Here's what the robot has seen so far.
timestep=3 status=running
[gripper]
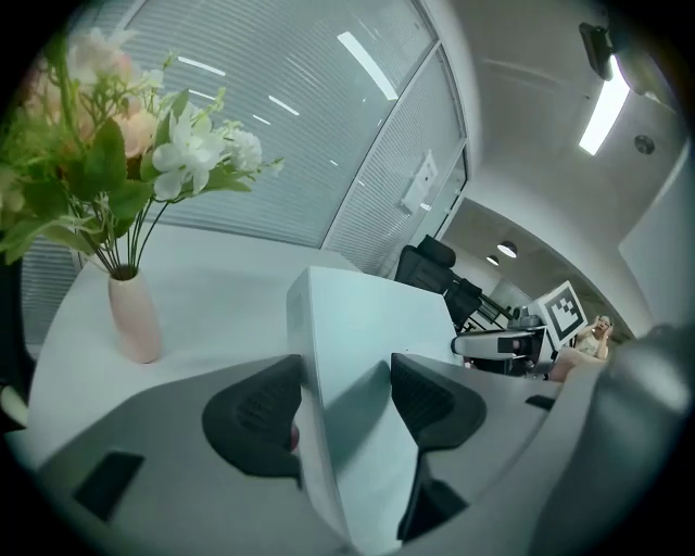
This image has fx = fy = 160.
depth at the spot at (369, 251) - 135 centimeters
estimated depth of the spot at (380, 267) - 167 centimeters
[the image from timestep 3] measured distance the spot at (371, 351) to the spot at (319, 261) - 69 centimeters
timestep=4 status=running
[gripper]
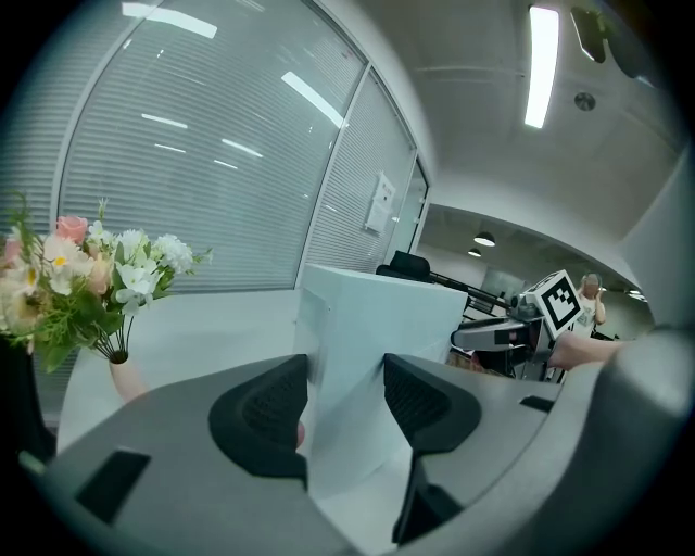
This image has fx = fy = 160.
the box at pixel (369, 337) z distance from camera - 10 centimeters
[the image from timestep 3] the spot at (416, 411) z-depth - 6 centimeters
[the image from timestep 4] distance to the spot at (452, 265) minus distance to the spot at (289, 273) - 507 centimeters
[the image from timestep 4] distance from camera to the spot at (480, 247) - 510 centimeters
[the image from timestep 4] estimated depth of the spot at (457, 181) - 231 centimeters
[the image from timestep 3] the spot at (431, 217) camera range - 192 centimeters
